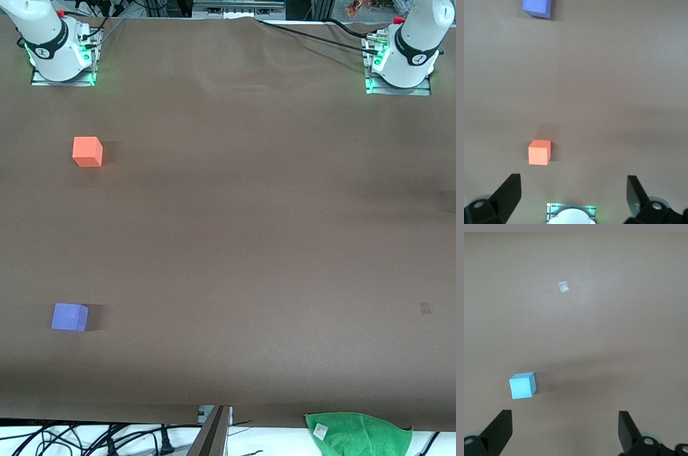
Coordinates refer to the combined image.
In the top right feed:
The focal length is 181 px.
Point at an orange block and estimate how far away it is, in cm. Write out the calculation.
Pixel: (540, 153)
Edge pixels: (539, 140), (539, 164)
Size in pixels = 164 - 140 = 24 px
Physical size ≈ 8.3 cm
Distance from the camera = focal length · physical size / size in pixels = 181 · 8.3 / 24 = 62.6 cm
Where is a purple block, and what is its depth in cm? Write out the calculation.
Pixel: (537, 8)
Edge pixels: (523, 9), (550, 9)
Size in pixels = 550 - 523 = 27 px
Physical size ≈ 7.3 cm
Distance from the camera = focal length · physical size / size in pixels = 181 · 7.3 / 27 = 48.9 cm
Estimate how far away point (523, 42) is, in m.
0.543
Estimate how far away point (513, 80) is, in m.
0.575
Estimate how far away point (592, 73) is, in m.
0.574
